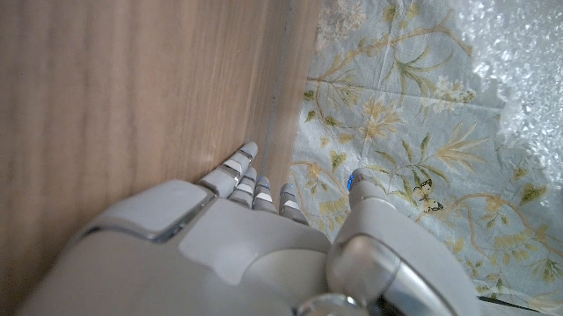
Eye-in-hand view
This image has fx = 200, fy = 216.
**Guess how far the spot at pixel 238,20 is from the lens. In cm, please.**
Around 14.3 cm

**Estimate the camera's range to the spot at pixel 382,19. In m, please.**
Around 0.445 m

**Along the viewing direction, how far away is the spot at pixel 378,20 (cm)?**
Around 44.7 cm

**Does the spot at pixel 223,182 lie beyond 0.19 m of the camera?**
No

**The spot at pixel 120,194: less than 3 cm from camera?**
No

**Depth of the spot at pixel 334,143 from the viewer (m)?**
Around 0.519 m

